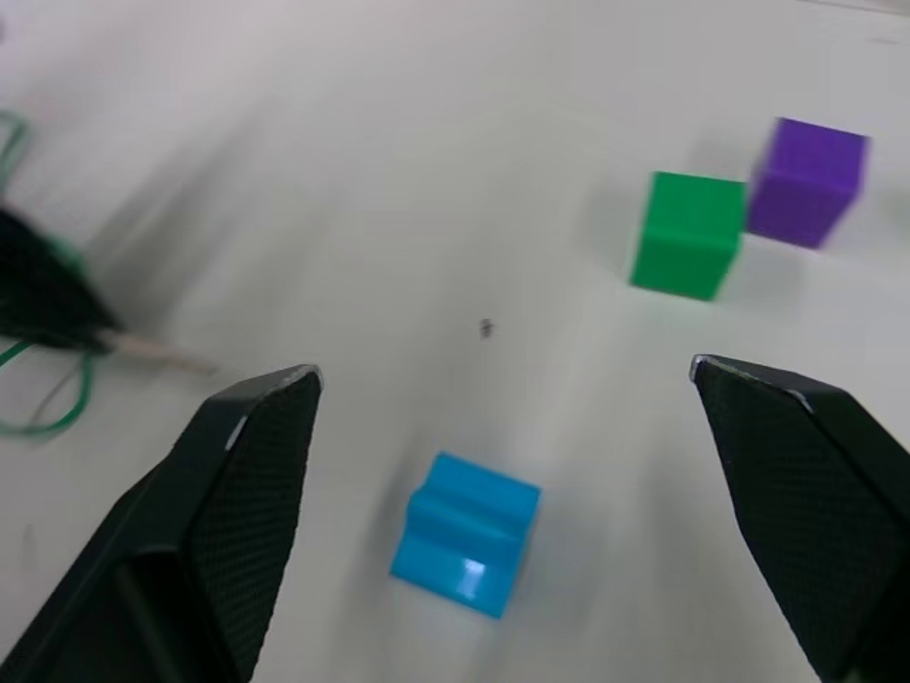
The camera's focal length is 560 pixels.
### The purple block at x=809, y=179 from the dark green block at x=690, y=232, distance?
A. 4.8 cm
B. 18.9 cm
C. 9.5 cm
A. 4.8 cm

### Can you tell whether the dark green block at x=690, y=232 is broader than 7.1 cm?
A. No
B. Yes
A. No

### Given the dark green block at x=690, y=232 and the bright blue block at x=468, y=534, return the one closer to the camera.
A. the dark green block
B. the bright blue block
B. the bright blue block

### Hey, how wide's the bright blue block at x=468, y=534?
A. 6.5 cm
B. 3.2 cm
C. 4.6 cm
B. 3.2 cm

